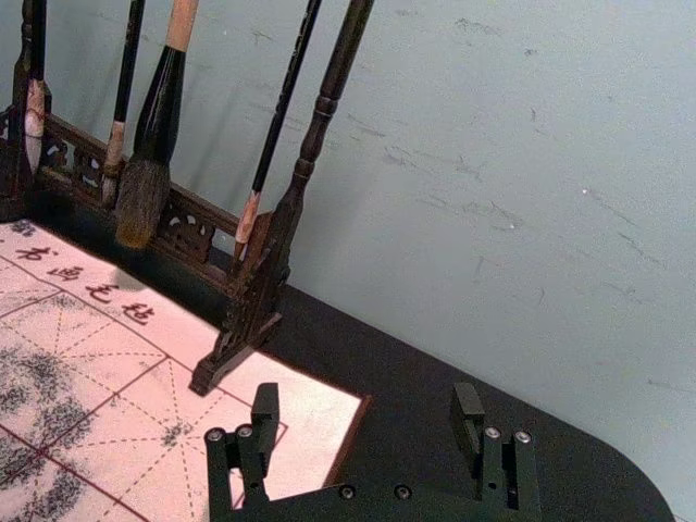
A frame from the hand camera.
Along the viewing direction, how far away is the spot at pixel (611, 56)?
13.3 in.

Along the viewing direction, how far away is the spot at pixel (500, 377)?
17.1 in.

Along the viewing direction, how far away is the spot at pixel (406, 422)?
13.3 in.

